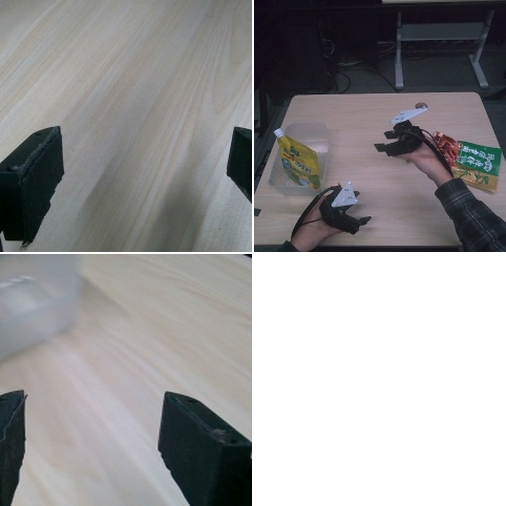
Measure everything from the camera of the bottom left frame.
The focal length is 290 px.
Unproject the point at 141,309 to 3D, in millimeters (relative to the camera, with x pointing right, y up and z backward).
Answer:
(16, 85, -360)

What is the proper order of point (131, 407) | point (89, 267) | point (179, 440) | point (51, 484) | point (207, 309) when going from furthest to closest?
1. point (89, 267)
2. point (207, 309)
3. point (131, 407)
4. point (51, 484)
5. point (179, 440)

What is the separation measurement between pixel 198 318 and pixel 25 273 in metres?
0.231

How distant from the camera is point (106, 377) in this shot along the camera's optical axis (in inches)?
11.45

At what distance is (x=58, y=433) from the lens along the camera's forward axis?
0.812ft

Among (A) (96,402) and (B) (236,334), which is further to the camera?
(B) (236,334)

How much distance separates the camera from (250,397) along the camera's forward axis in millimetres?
288

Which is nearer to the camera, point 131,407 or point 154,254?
point 131,407

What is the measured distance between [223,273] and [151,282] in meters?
0.094

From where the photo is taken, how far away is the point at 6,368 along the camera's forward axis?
28.9 centimetres

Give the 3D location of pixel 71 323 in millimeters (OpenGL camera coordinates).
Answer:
(-63, 64, -325)

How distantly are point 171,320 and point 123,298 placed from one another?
0.224 feet

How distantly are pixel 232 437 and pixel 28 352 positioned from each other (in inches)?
10.46

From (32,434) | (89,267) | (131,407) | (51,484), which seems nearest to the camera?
(51,484)

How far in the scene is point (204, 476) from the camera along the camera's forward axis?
82 mm

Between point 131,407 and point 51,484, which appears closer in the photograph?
point 51,484

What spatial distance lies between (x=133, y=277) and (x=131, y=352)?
14.0 centimetres

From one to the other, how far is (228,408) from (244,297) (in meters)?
0.169

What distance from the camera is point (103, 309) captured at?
1.174 ft

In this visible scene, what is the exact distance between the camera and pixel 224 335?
33.8 centimetres

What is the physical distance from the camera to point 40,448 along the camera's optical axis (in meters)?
0.237

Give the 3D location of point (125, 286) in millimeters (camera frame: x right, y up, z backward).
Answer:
(-3, 122, -389)

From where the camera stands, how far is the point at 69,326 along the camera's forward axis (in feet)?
1.075
